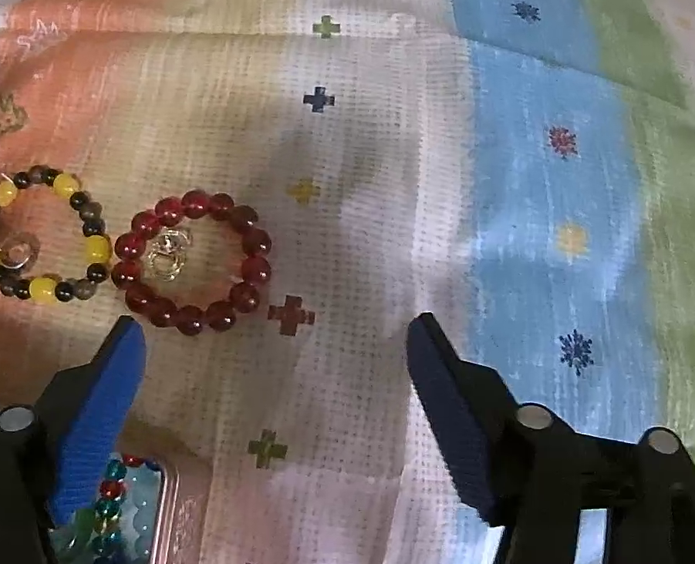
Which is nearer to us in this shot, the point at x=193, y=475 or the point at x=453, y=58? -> the point at x=193, y=475
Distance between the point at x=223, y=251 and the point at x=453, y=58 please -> 17.1cm
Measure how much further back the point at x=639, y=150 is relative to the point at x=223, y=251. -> 4.4cm
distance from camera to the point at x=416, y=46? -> 25.0cm
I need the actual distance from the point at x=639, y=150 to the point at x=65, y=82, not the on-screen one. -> 35.6cm
